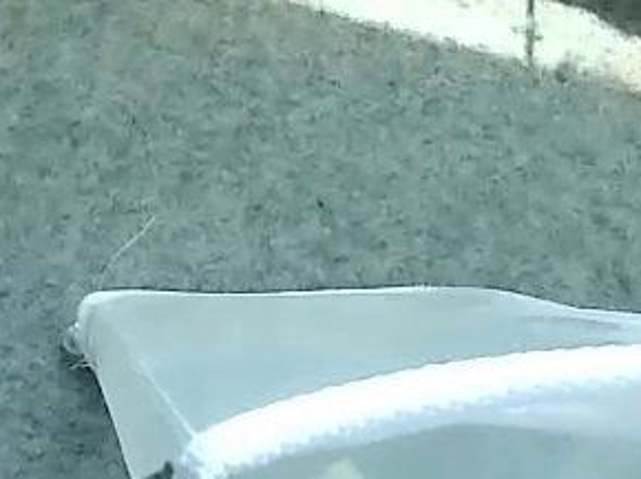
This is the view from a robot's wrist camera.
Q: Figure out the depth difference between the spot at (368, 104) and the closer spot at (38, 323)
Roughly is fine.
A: The additional distance from the camera to the spot at (368, 104), beyond the spot at (38, 323), is 6 cm.
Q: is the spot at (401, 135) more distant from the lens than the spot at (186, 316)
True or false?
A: True
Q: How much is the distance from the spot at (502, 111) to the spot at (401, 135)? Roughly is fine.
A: The estimated distance from the spot at (401, 135) to the spot at (502, 111) is 4 cm.
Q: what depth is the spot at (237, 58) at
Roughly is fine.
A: The spot at (237, 58) is at a depth of 38 cm.
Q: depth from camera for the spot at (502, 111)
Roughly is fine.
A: From the viewpoint of this photo, the spot at (502, 111) is 39 cm away.
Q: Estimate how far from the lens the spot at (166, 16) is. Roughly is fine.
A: Looking through the camera, the spot at (166, 16) is about 39 cm away.
